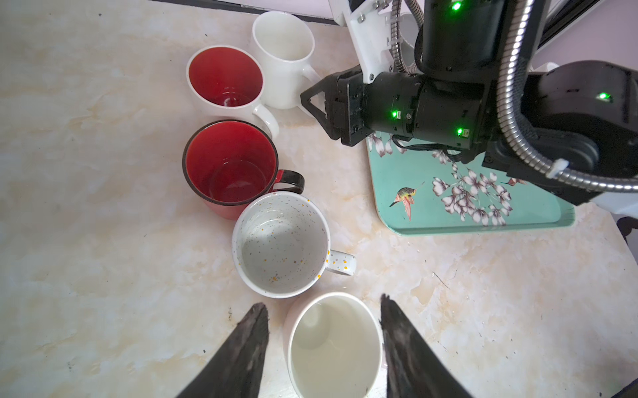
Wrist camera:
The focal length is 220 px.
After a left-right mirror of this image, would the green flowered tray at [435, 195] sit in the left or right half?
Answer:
left
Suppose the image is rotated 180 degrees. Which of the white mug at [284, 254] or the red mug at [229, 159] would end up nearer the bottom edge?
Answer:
the red mug
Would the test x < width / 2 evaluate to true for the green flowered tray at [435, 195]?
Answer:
no
